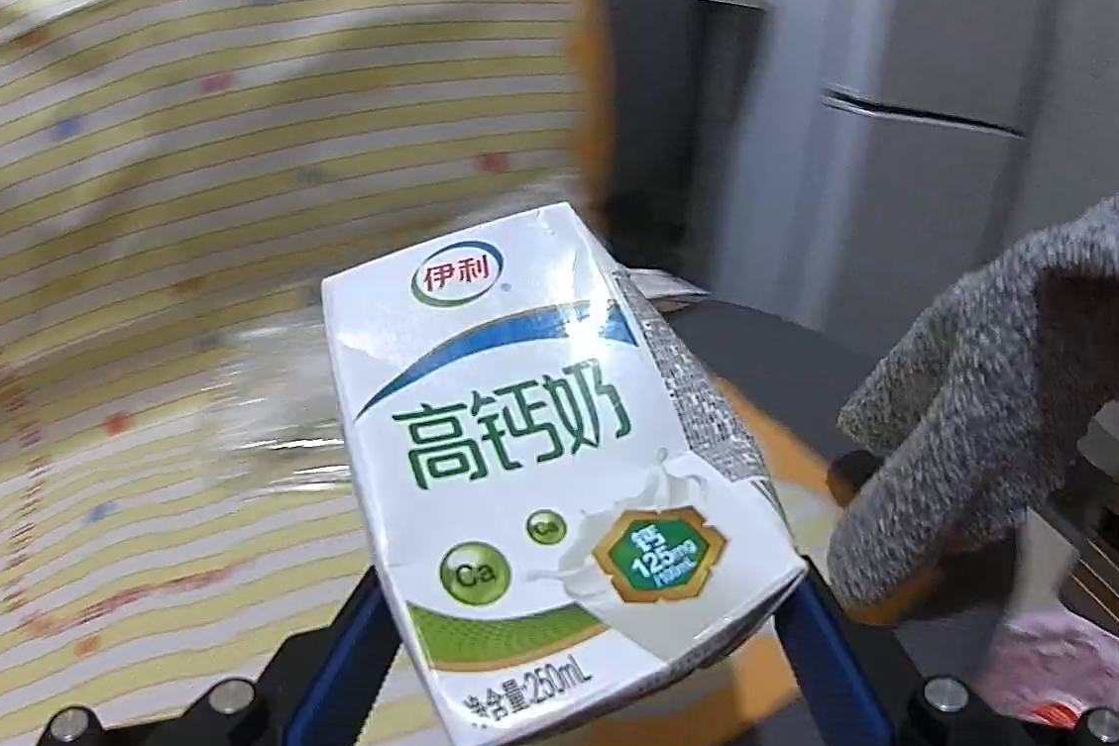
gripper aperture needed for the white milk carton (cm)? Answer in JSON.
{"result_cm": 7.1}
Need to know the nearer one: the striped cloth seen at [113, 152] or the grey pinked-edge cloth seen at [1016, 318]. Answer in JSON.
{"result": "grey pinked-edge cloth"}
